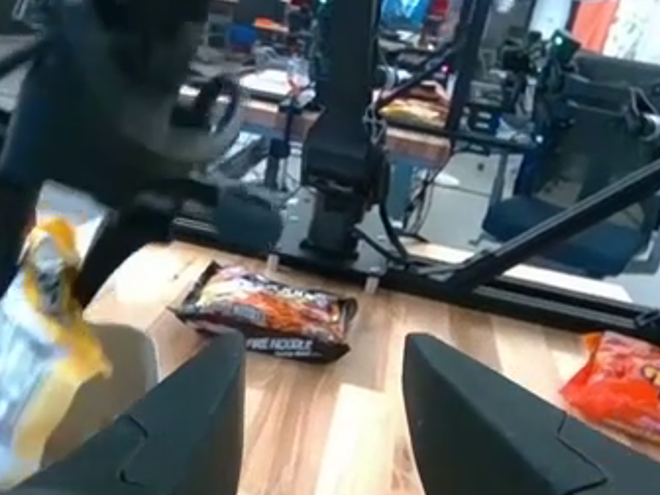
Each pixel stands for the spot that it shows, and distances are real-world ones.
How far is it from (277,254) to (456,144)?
4.037ft

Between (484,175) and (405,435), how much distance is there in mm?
3602

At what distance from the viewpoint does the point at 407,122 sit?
1.82 metres

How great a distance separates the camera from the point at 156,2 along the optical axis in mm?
238

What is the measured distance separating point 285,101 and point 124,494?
1.78 meters

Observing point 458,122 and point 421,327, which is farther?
point 458,122

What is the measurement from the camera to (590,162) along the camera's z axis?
2086 mm

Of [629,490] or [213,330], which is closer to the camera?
[629,490]

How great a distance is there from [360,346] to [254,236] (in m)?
0.30

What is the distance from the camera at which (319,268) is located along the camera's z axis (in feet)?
2.23

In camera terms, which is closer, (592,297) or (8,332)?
(8,332)

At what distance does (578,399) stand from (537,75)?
1446 mm

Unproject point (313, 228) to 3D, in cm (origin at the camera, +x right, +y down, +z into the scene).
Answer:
(-2.0, -2.0, 69.0)

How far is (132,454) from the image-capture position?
0.06 meters

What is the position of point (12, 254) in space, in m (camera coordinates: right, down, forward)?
(-0.138, 0.003, 0.265)

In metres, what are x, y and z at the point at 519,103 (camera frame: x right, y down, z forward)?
(0.611, -0.470, 2.135)

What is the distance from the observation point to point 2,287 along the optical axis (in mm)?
269

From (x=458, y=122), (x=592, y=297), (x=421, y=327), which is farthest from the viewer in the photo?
(x=458, y=122)

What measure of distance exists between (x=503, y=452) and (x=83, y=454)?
1.79 inches

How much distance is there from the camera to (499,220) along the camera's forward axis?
2.46m

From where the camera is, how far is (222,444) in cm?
7.9

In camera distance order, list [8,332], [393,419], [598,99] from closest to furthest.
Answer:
1. [8,332]
2. [393,419]
3. [598,99]

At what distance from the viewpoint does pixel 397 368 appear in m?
0.54
